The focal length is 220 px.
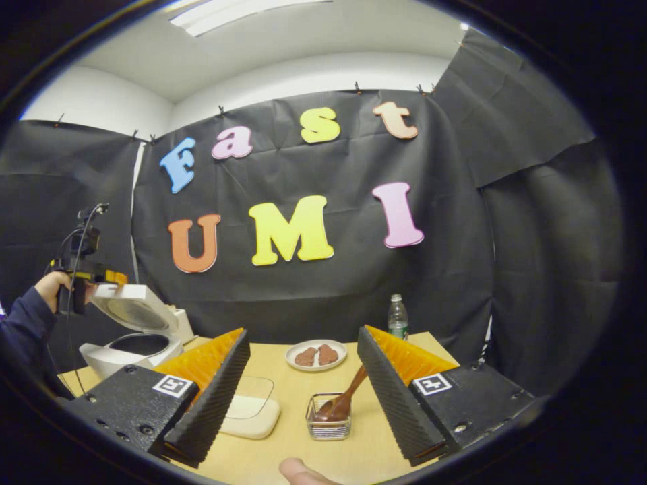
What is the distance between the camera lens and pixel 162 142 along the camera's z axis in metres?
0.992

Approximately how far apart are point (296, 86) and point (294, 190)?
92.8 centimetres

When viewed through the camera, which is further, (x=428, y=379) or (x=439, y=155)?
(x=439, y=155)

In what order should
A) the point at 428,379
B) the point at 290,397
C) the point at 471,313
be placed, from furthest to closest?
the point at 471,313
the point at 290,397
the point at 428,379

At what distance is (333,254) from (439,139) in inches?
32.90

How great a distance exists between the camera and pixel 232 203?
3.099ft

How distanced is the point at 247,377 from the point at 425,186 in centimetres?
104.5

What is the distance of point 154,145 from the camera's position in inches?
38.74

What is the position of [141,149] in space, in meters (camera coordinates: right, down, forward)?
(-1.234, -0.764, 0.954)

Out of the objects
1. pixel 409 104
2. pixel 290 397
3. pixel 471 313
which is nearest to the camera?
pixel 290 397

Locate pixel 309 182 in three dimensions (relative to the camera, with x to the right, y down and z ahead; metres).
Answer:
(-0.060, -0.306, 0.932)

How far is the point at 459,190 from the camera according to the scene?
80.9 centimetres

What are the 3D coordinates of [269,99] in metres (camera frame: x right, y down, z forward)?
(-0.312, -1.049, 1.066)

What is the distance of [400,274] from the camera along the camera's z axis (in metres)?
0.850

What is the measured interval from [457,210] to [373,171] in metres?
0.425

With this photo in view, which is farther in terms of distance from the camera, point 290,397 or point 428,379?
point 290,397

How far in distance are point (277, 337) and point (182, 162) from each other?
1189 millimetres

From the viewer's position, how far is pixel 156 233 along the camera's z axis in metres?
0.929

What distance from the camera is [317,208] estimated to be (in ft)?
3.008

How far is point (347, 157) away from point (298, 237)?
477mm

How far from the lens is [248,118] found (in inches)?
39.23

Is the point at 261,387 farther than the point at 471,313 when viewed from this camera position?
No

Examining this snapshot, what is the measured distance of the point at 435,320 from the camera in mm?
804
